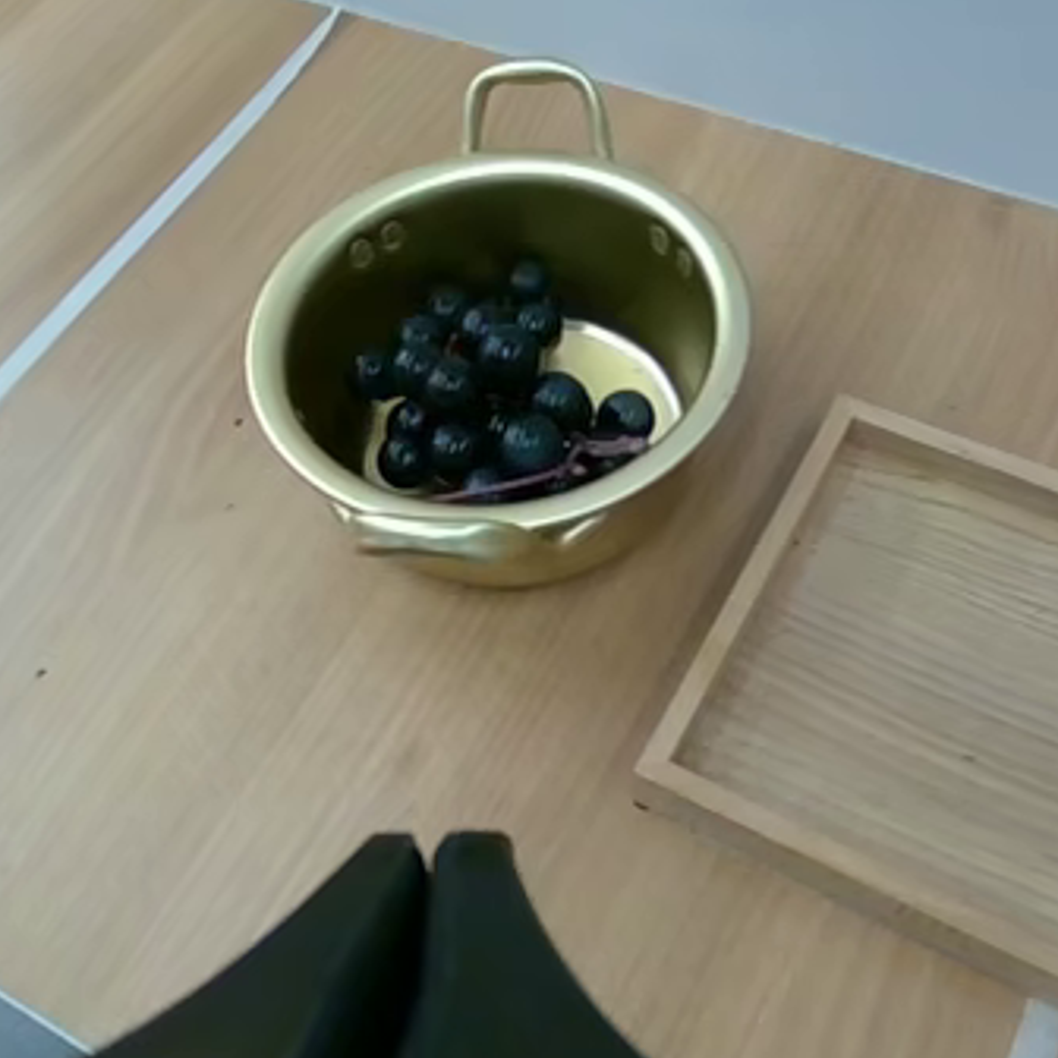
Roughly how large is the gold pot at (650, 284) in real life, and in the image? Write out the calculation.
Actual size ≈ 15.8 cm
Opposite edges: (368, 190), (650, 520)
Size in the image = √((650 - 368)² + (520 - 190)²) = 434 px
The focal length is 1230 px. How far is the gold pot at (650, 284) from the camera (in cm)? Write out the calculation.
Distance = focal length × actual size / size in the image = 1230 × 15.8 / 434 = 44.8 cm
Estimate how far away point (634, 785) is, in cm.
37.9
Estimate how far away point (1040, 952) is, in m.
0.334
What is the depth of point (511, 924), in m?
0.098
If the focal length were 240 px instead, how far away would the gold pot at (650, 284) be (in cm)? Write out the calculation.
Distance = focal length × actual size / size in the image = 240 × 15.8 / 434 = 8.7 cm
